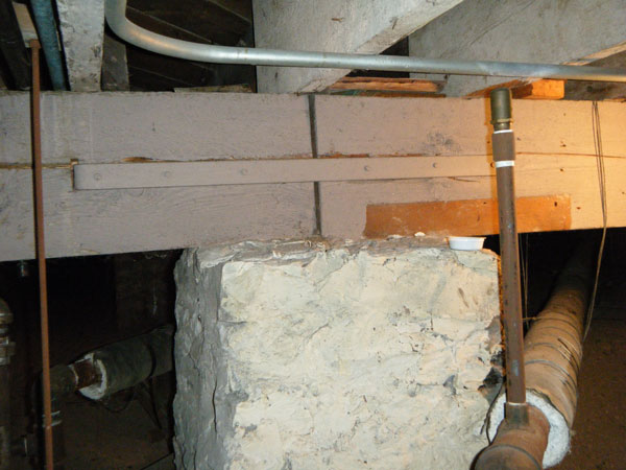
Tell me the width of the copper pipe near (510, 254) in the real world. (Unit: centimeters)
~2.3 cm.
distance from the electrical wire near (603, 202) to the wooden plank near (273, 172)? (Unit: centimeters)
~65.9 cm.
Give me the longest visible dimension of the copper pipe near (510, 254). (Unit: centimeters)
~47.8 cm.
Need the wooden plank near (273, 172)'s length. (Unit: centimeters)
~67.0 cm.
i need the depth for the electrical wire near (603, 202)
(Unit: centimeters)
~118.4 cm.
